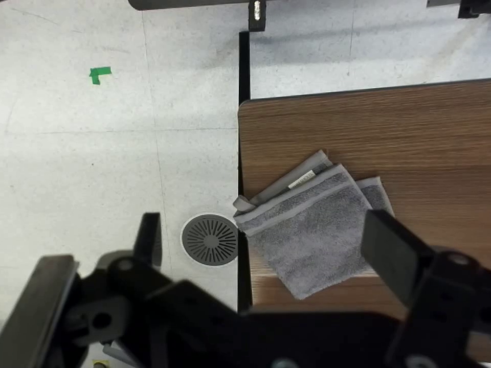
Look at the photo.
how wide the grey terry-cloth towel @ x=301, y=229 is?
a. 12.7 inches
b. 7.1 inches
b
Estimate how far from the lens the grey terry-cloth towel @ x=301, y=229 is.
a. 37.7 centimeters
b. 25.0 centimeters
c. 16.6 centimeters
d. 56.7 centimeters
d
